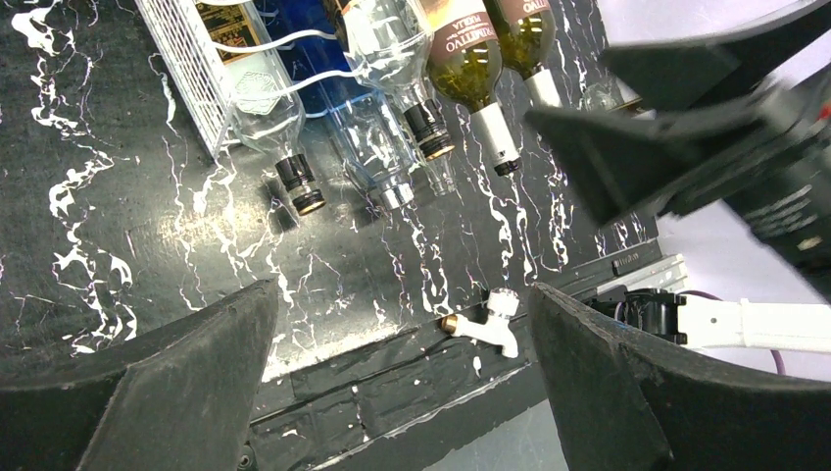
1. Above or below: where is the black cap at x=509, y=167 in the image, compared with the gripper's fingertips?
The black cap at x=509, y=167 appears above the gripper's fingertips in the image.
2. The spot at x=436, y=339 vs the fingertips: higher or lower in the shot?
In the shot, the spot at x=436, y=339 appears lower than the fingertips.
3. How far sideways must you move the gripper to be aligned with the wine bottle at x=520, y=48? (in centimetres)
11.9 centimetres to the right, more or less.
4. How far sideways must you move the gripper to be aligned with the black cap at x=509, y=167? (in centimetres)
10.1 centimetres to the right, more or less.
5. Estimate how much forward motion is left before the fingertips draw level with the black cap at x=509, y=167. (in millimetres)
Close to 238 millimetres.
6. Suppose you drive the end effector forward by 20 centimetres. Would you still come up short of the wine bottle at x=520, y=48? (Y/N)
Y.
